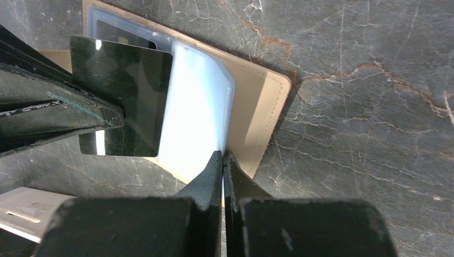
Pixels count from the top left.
Say how far the tool tip is from the tan wallet. Answer in inches. Reply in plain English. From the fingertips, the distance to the tan wallet comes to 2.0 inches.
